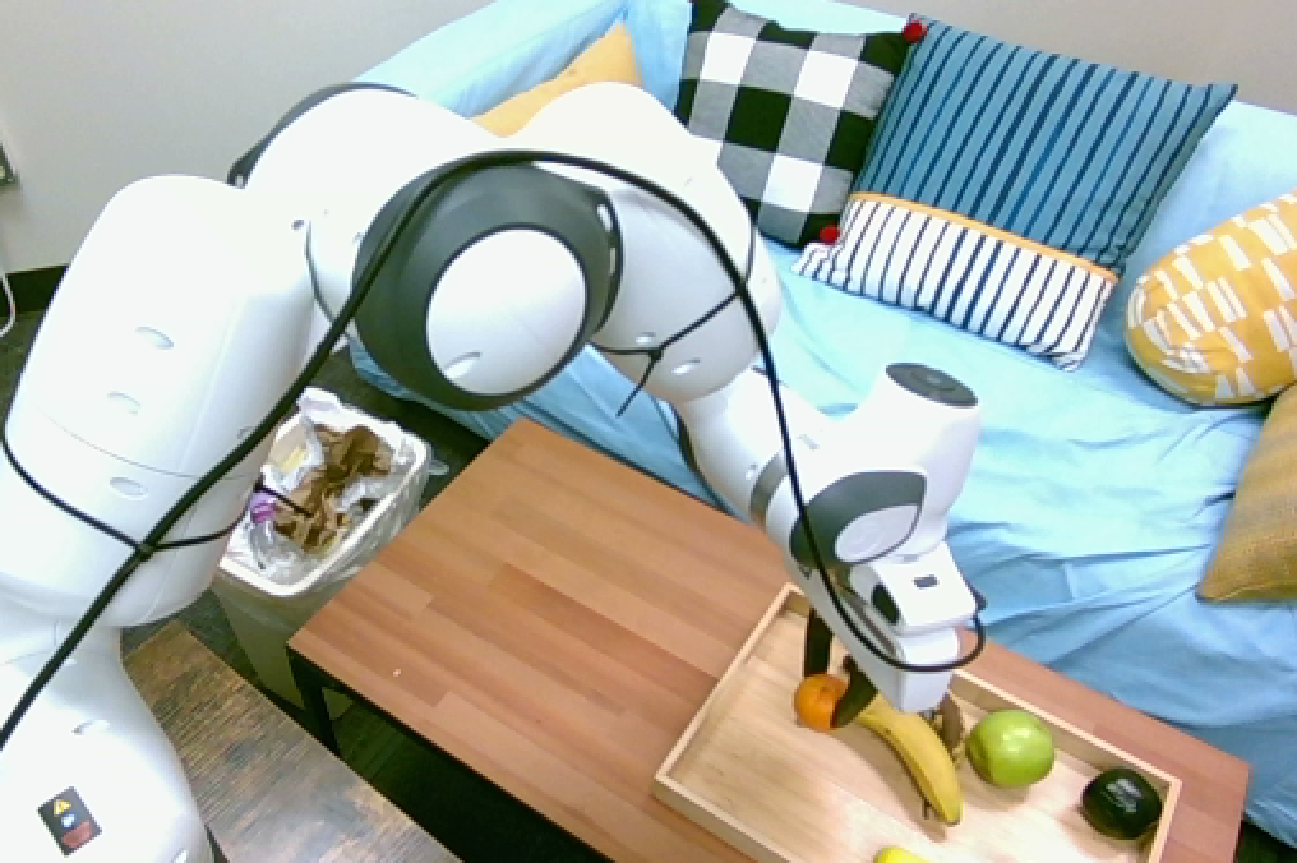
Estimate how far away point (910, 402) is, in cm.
72.8
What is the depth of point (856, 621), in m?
0.864
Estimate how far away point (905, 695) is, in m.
0.810
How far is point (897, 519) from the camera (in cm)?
72.5
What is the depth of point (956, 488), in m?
0.767
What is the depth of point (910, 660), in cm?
79.1
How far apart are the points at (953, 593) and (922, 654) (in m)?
0.053
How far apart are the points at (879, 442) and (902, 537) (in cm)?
7.4
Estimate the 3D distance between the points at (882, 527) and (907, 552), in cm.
8.7
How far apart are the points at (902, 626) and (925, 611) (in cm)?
2.1
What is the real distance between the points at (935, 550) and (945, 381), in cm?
13.7
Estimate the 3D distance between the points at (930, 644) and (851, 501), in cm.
16.6
